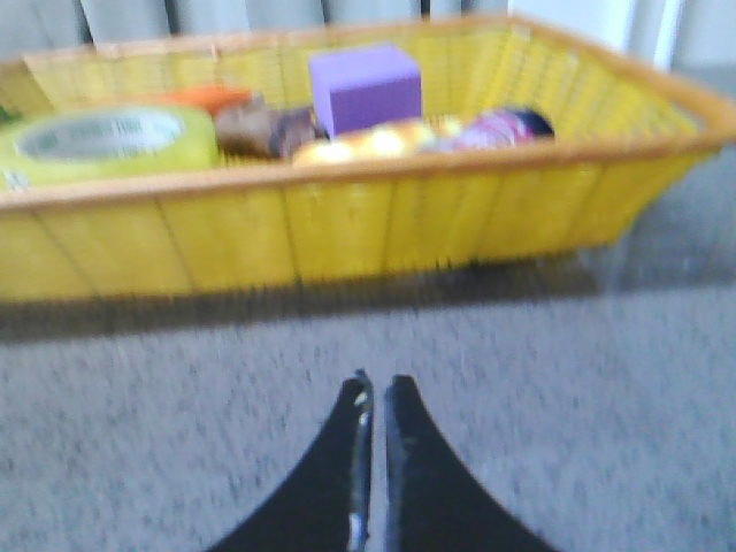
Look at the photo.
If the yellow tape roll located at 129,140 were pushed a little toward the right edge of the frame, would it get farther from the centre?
no

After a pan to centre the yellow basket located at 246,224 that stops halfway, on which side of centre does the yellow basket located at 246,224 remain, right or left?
left

